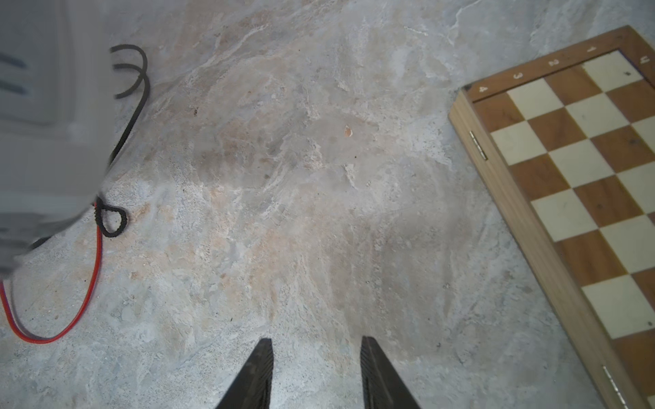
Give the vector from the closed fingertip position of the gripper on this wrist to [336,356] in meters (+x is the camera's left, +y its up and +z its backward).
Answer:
(-0.017, -0.044, -0.076)

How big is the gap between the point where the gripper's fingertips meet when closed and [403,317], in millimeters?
101

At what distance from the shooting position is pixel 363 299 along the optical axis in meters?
0.178

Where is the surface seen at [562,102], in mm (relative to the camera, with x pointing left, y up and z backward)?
(-170, 76, -159)

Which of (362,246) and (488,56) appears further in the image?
(488,56)

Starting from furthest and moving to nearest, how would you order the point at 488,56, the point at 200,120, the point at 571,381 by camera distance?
the point at 200,120, the point at 488,56, the point at 571,381

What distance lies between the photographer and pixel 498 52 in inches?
8.39

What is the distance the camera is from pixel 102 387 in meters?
0.198

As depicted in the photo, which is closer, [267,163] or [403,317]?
[403,317]

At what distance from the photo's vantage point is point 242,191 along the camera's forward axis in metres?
0.224

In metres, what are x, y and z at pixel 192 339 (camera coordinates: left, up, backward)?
(0.104, -0.094, -0.194)

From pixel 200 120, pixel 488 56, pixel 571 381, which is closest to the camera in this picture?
pixel 571 381

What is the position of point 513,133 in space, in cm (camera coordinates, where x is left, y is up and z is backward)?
(-13.8, 5.7, -16.0)

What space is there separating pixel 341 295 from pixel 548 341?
13.7 centimetres

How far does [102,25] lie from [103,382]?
0.453 m

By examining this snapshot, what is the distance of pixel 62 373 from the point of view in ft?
0.684

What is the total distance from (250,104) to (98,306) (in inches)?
9.48

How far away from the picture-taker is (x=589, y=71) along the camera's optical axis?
16.2 cm

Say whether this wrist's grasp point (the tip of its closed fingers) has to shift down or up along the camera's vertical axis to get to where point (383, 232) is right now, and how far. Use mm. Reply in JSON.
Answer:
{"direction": "up", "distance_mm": 41}

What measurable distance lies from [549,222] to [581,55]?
0.123 metres

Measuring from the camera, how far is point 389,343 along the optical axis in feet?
0.547

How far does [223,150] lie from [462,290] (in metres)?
0.246

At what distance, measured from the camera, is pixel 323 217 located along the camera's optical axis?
0.201 meters

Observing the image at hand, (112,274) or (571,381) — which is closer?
(571,381)

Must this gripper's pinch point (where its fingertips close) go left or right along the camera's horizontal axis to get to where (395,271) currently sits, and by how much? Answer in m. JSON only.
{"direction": "right", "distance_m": 0.063}

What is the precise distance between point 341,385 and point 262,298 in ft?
0.280

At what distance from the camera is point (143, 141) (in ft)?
0.875
